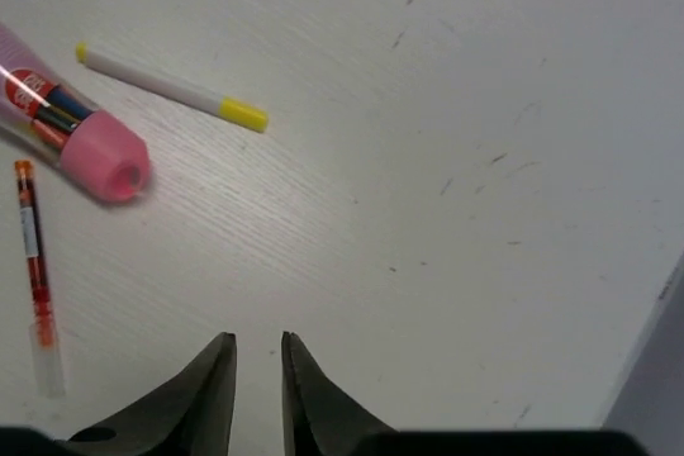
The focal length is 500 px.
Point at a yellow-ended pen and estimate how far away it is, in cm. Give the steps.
Pixel: (139, 75)
Endpoints: (76, 51), (266, 123)
Apparent span = sqrt((266 - 76)**2 + (123 - 51)**2) = 203 px
Actual span ~ 12.4 cm
Distance from the camera = focal length * actual span / apparent span = 500 * 12.4 / 203 = 30.5 cm
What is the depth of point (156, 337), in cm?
31.2
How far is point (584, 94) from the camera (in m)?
0.355
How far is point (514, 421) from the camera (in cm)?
34.9
